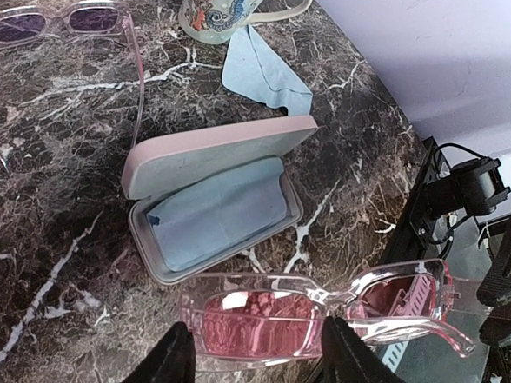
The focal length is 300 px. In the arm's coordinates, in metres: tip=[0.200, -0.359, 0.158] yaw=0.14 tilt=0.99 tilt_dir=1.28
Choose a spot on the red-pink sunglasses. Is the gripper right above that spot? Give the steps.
Red-pink sunglasses: at (316, 309)
Spot straight below the gripper: (238, 331)
Gap right in the picture ~ 0.031 m
Gap up in the picture ~ 0.008 m
Picture right, in the arm's axes = (cos(yaw), sin(yaw)) = (cos(0.14), sin(0.14)) = (0.990, 0.140)
Picture up, in the arm's axes = (-sin(yaw), cos(yaw)) = (-0.140, 0.990)
Move = gap right * picture right + gap up * picture up = 0.031 * (0.990, 0.140) + 0.008 * (-0.140, 0.990) = (0.030, 0.012) m
Goal = tip + move = (0.200, -0.359) + (0.030, 0.012) = (0.230, -0.347) m
Distance to move = sqrt(0.030**2 + 0.012**2) = 0.032 m
Lined up (within 0.02 m)? 0.032 >= 0.02, so no
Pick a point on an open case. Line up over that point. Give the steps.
Open case: at (217, 201)
Spot straight below the gripper: (238, 331)
Gap right in the picture ~ 0.042 m (measured in the arm's xy plane; from this camera angle, the point appears left of the landing spot)
Gap up in the picture ~ 0.098 m
Picture right, in the arm's axes = (cos(yaw), sin(yaw)) = (cos(0.14), sin(0.14)) = (0.990, 0.140)
Picture up, in the arm's axes = (-sin(yaw), cos(yaw)) = (-0.140, 0.990)
Move = gap right * picture right + gap up * picture up = 0.042 * (0.990, 0.140) + 0.098 * (-0.140, 0.990) = (0.028, 0.103) m
Goal = tip + move = (0.200, -0.359) + (0.028, 0.103) = (0.228, -0.256) m
Distance to move = sqrt(0.028**2 + 0.103**2) = 0.107 m
Already lined up (within 0.02 m)? 0.107 >= 0.02, so no
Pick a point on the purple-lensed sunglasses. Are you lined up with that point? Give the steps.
Purple-lensed sunglasses: at (96, 21)
Spot straight below the gripper: (238, 331)
Gap right in the picture ~ -0.114 m
Gap up in the picture ~ 0.277 m
Picture right, in the arm's axes = (cos(yaw), sin(yaw)) = (cos(0.14), sin(0.14)) = (0.990, 0.140)
Picture up, in the arm's axes = (-sin(yaw), cos(yaw)) = (-0.140, 0.990)
Move = gap right * picture right + gap up * picture up = -0.114 * (0.990, 0.140) + 0.277 * (-0.140, 0.990) = (-0.152, 0.258) m
Goal = tip + move = (0.200, -0.359) + (-0.152, 0.258) = (0.048, -0.101) m
Distance to move = sqrt((-0.152)**2 + 0.258**2) = 0.299 m
Lined up (within 0.02 m)? 0.299 >= 0.02, so no
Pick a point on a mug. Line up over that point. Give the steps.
Mug: at (235, 2)
Spot straight below the gripper: (238, 331)
Gap right in the picture ~ 0.019 m
Gap up in the picture ~ 0.290 m
Picture right, in the arm's axes = (cos(yaw), sin(yaw)) = (cos(0.14), sin(0.14)) = (0.990, 0.140)
Picture up, in the arm's axes = (-sin(yaw), cos(yaw)) = (-0.140, 0.990)
Move = gap right * picture right + gap up * picture up = 0.019 * (0.990, 0.140) + 0.290 * (-0.140, 0.990) = (-0.022, 0.290) m
Goal = tip + move = (0.200, -0.359) + (-0.022, 0.290) = (0.178, -0.069) m
Distance to move = sqrt((-0.022)**2 + 0.290**2) = 0.291 m
Already lined up (within 0.02 m)? 0.291 >= 0.02, so no
